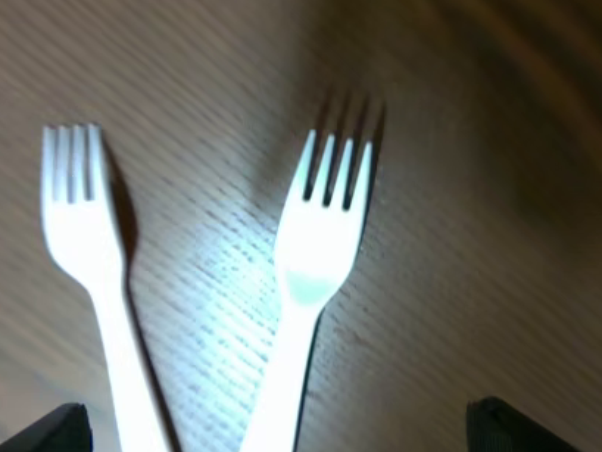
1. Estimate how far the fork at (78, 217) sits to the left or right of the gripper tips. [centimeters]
6.9 cm to the left.
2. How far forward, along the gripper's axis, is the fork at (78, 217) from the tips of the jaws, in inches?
Something like 2.8 in.
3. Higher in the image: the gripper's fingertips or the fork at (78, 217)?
The fork at (78, 217) is higher in the image.
